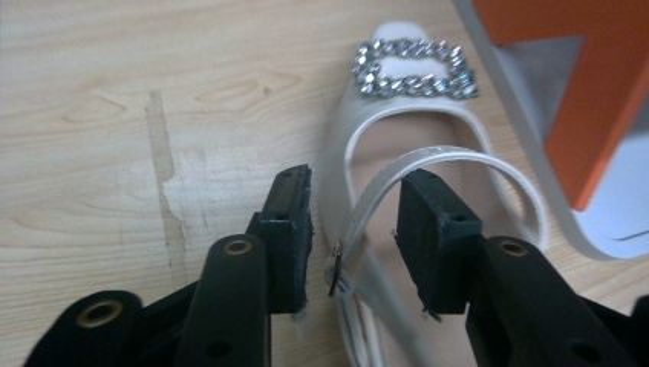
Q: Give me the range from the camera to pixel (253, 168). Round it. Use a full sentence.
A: Seen from the camera, pixel (253, 168) lies at a depth of 18cm.
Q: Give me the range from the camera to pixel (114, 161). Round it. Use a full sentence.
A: Seen from the camera, pixel (114, 161) lies at a depth of 17cm.
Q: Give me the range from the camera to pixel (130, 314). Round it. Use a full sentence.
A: Seen from the camera, pixel (130, 314) lies at a depth of 6cm.
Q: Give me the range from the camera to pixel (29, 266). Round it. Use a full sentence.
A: Seen from the camera, pixel (29, 266) lies at a depth of 16cm.
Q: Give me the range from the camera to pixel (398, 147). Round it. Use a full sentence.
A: Seen from the camera, pixel (398, 147) lies at a depth of 18cm.
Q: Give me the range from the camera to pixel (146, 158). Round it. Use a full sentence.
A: Seen from the camera, pixel (146, 158) lies at a depth of 18cm.
